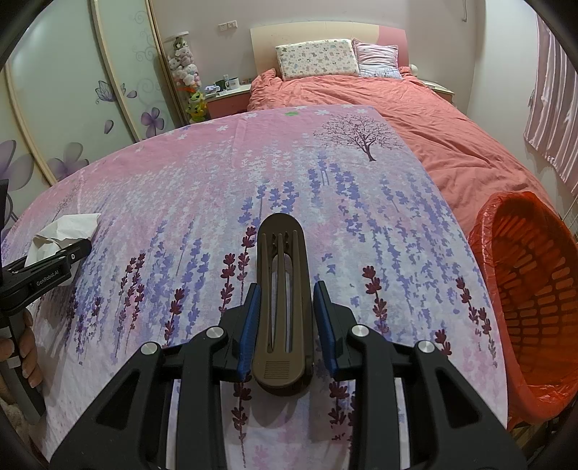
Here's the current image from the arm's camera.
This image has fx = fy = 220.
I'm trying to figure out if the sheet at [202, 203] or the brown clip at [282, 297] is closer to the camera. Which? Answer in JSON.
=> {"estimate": "brown clip"}
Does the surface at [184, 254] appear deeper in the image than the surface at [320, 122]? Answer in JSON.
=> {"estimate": false}
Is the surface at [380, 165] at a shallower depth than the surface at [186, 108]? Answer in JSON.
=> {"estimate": true}
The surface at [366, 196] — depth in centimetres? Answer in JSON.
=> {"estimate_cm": 17.9}
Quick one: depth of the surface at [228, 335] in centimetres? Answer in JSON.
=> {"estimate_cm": 7.6}
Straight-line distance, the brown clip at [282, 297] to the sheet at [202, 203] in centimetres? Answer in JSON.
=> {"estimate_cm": 12.9}
